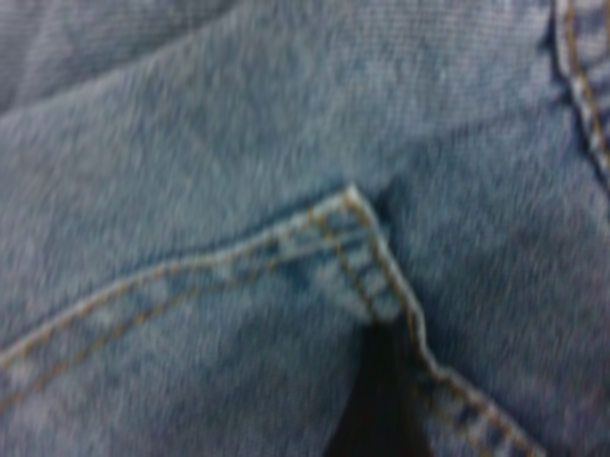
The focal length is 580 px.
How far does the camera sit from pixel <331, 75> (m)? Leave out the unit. 0.109
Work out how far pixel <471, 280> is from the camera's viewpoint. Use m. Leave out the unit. 0.115
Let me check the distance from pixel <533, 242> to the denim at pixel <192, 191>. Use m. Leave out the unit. 0.067
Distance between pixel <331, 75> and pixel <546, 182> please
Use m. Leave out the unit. 0.046
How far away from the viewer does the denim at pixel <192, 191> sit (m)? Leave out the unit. 0.109
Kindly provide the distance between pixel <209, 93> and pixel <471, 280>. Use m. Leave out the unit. 0.062
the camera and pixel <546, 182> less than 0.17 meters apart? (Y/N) Y
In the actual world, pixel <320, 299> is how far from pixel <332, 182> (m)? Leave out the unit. 0.023
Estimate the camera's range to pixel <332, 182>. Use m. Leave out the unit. 0.109
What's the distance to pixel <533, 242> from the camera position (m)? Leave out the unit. 0.115
